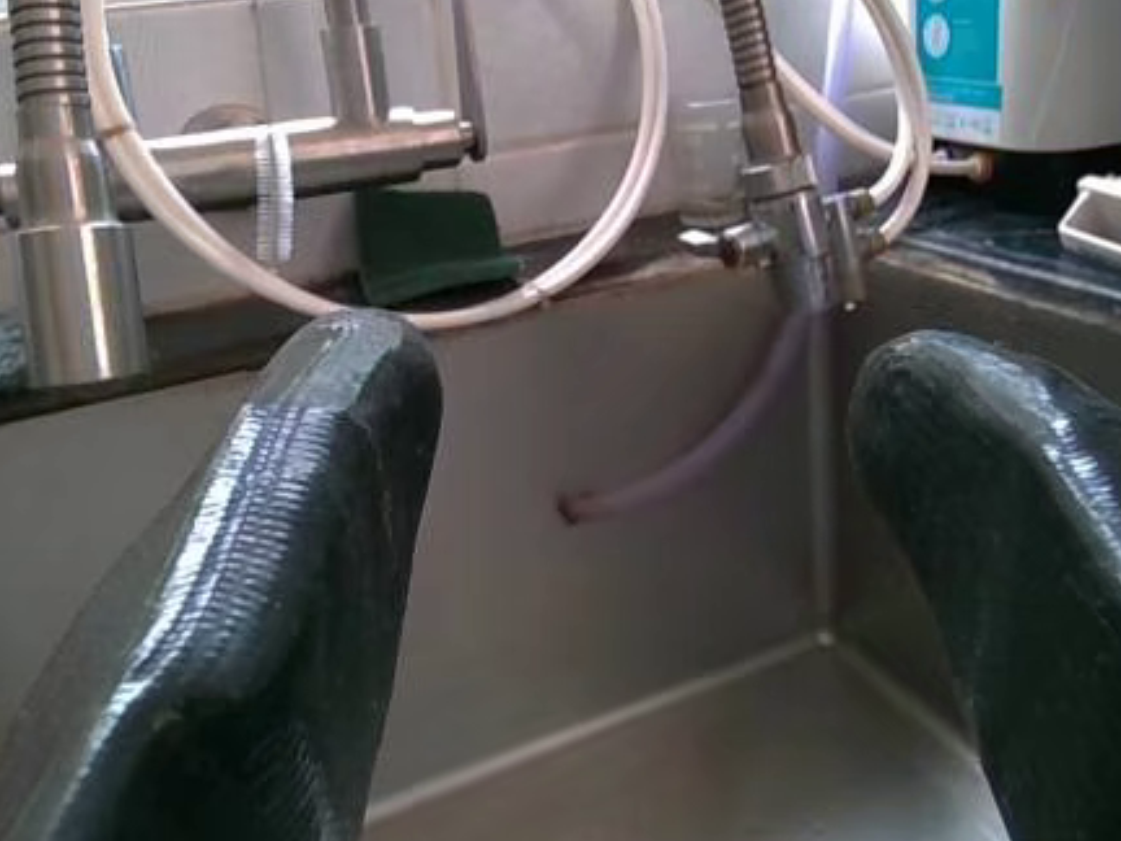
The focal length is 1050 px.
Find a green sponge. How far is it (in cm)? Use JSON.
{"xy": [426, 240], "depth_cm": 44.9}
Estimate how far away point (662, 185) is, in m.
0.495
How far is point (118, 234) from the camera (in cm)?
21.9
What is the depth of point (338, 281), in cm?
44.5
